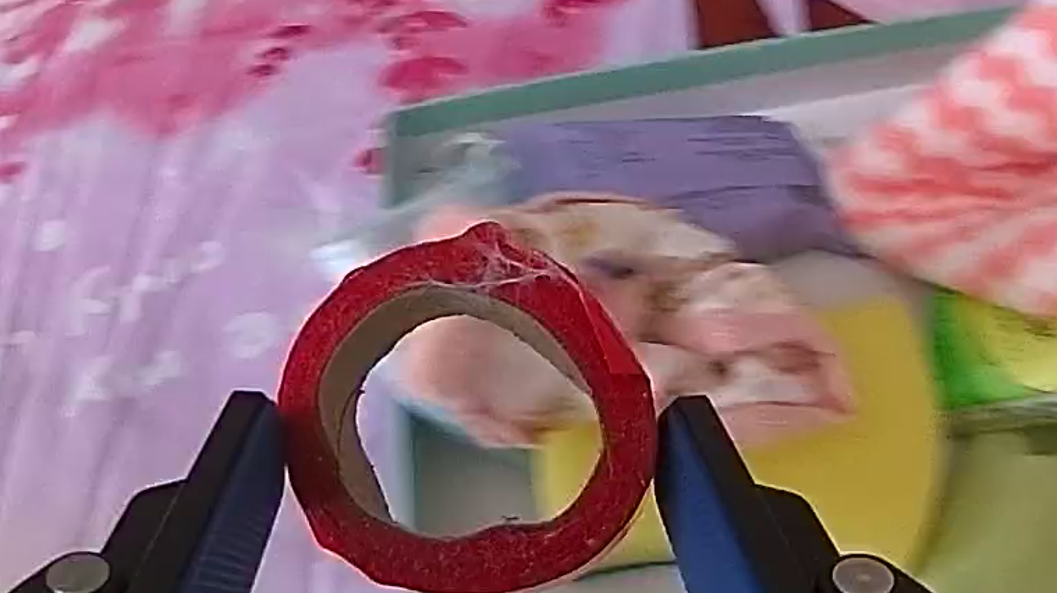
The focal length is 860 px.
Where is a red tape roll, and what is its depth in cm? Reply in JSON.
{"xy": [486, 274], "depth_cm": 12.7}
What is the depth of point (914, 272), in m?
0.214
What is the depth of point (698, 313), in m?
0.183
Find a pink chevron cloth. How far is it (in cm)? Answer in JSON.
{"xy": [1052, 162], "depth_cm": 19.0}
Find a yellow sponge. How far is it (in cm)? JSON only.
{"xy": [873, 469], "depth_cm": 17.6}
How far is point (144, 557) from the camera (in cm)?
8.2
